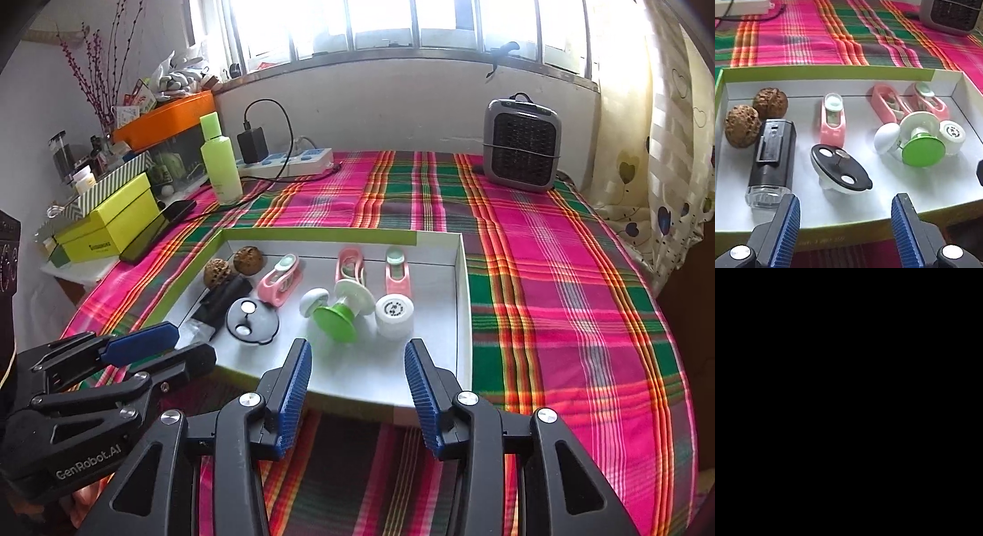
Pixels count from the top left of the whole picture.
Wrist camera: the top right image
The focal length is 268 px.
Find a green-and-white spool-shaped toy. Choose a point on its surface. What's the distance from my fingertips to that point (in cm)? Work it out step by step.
Where the fingertips would meet: at (844, 202), depth ≈ 13.1 cm
Green-and-white spool-shaped toy: at (917, 140), depth ≈ 18.9 cm
Ahead = object depth − fingertip depth = 18.9 − 13.1 = 5.8 cm
Right of the fingertips ≈ 5.3 cm
Down from the fingertips ≈ -2.9 cm
Distance = √(ahead² + right² + down²) = √(5.8² + 5.3² + (-2.9)²) = 8.4 cm
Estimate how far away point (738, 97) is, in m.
0.23
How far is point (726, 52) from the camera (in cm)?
29.0
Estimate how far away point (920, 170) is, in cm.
20.7
